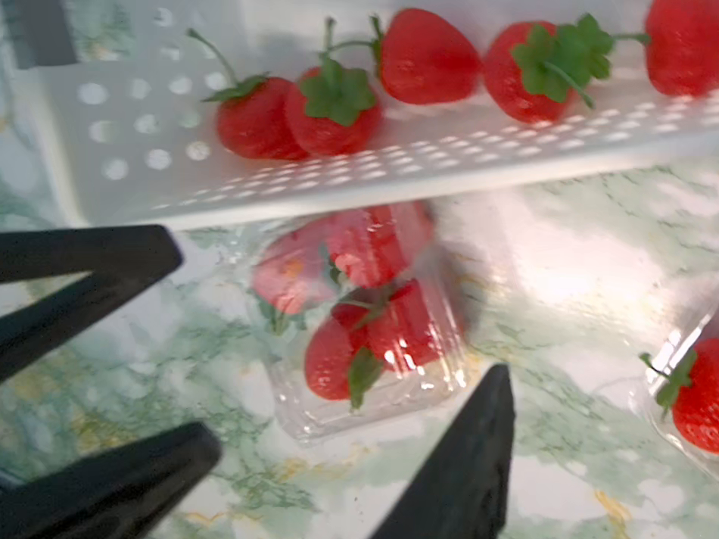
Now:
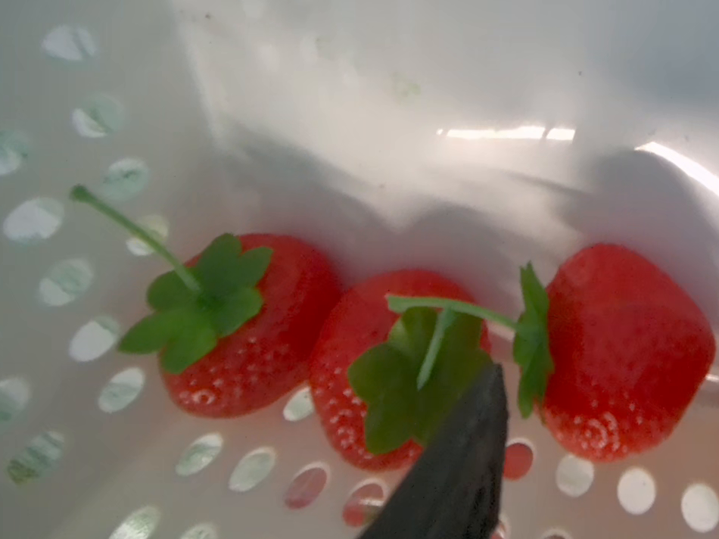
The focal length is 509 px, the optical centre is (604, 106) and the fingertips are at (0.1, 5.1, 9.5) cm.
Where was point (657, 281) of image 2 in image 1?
[435, 20]
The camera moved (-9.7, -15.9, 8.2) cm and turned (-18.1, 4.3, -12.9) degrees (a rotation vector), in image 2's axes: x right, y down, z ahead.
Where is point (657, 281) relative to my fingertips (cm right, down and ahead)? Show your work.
In image 1: (435, 20)
Lens distortion: small
Corrected for the turn = (435, 20) rotated by (18.1, -4.3, 12.9) degrees = (414, -214)
Parallax in y = -214 - 281 = -495 px
Pixels from centre = -214 - 106 = -320 px
Depth = (focal length * move down - pixels from centre * move ahead) / parallax = (509 * (-15.9) - (-320) * 8.2) / (-495) = (-8093.1 - (-2624)) / (-495) = -5469.1 / (-495) = 11.0 cm
Right of the camera: about 1.1 cm
Down from the camera: about 3.6 cm
Offset = (right, down, depth) - fingertips = (1.1, 3.6, 11.0) - (0.1, 5.1, 9.5) = (1.0, -1.5, 1.5) cm
Between the fingers? no
